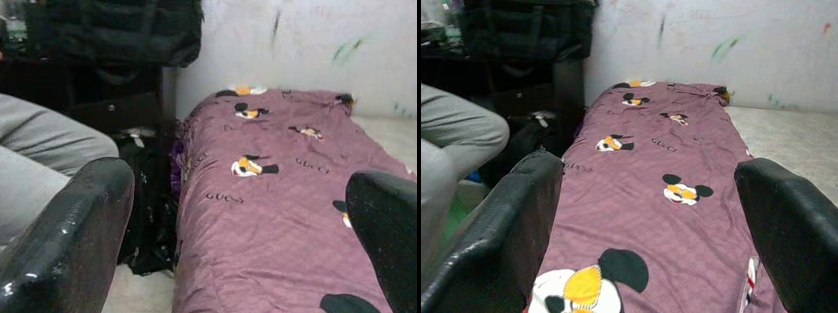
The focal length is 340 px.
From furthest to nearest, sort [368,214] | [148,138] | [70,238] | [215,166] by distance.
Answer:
[148,138], [215,166], [368,214], [70,238]

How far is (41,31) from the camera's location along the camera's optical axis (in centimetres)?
97.2

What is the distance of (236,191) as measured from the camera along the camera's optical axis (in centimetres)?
80.1

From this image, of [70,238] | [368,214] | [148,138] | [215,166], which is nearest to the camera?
[70,238]

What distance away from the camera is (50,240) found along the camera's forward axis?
6.1 centimetres

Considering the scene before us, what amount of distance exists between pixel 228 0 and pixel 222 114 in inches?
16.75

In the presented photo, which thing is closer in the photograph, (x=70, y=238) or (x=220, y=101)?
(x=70, y=238)

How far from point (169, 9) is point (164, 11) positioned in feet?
0.040

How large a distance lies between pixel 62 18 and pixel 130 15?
0.182 meters

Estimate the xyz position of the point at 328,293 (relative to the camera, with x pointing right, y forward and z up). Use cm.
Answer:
(18.8, 53.3, -21.5)

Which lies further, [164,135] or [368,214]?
[164,135]

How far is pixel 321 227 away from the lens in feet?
2.251

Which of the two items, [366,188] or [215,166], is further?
[215,166]

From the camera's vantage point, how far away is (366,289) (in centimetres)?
54.2

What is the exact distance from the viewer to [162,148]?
1.130 meters

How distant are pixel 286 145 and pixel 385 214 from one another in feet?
3.143

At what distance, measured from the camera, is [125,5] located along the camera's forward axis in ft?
2.990

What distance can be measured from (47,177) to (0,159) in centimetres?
7.3

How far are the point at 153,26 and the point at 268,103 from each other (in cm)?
53.4

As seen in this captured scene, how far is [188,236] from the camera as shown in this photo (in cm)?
70.3

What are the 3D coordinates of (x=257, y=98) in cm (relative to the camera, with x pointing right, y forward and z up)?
(18.5, 129.3, 21.6)

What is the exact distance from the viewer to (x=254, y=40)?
1.298m

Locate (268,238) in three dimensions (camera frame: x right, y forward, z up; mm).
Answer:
(116, 650, -155)
